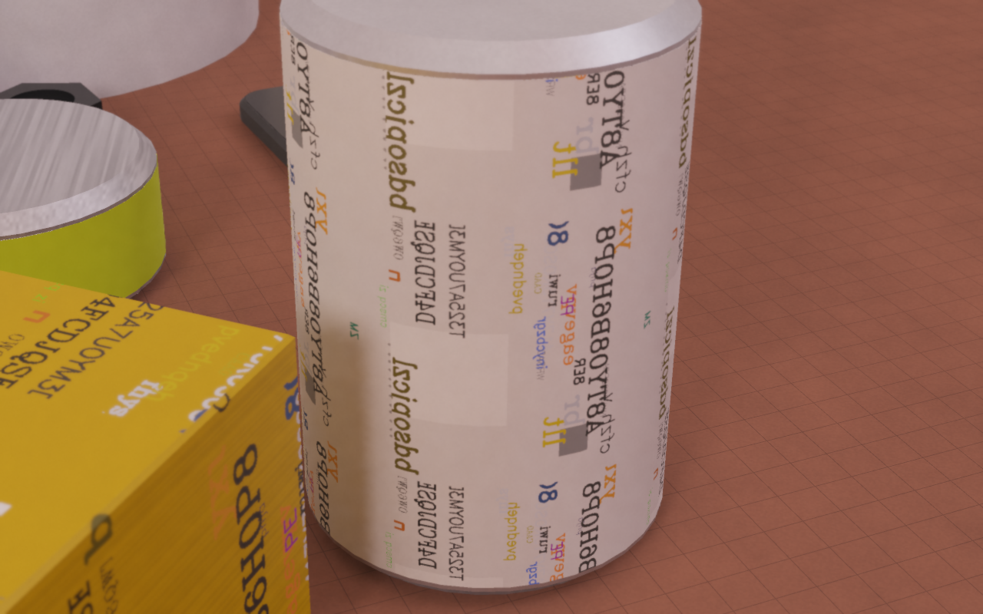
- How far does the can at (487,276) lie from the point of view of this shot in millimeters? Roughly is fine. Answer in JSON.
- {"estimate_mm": 252}
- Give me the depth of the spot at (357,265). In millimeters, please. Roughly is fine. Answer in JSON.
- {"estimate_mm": 259}
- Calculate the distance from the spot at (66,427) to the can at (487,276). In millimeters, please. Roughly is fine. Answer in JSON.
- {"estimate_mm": 75}
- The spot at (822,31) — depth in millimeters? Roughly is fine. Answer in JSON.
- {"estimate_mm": 590}
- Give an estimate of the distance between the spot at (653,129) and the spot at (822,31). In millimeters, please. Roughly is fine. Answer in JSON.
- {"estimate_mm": 362}
